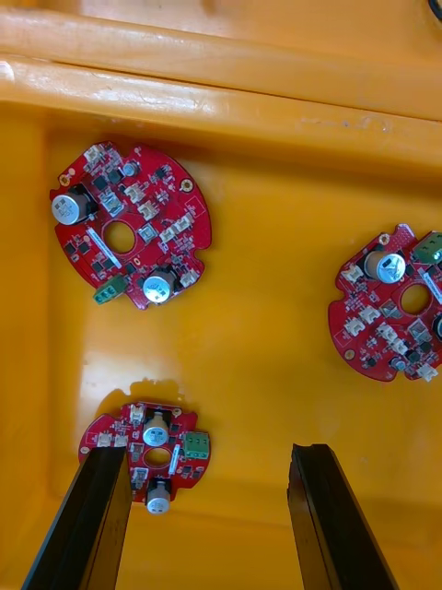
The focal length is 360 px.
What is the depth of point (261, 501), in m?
0.28
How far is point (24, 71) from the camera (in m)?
0.13
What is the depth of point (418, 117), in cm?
13.0
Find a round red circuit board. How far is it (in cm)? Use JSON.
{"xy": [166, 216], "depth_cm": 19.6}
